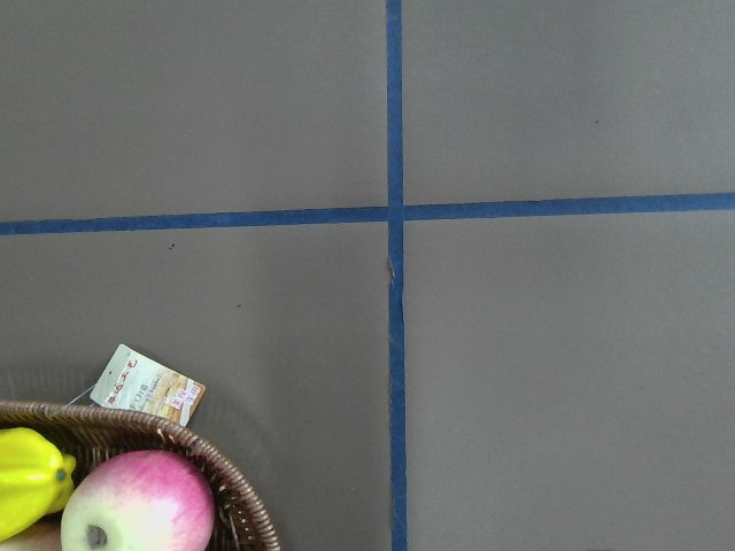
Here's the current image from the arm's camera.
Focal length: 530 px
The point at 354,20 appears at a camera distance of 14.1 inches.
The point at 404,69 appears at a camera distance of 13.9 inches.
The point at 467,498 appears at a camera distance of 13.5 inches.
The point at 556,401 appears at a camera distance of 13.1 inches.
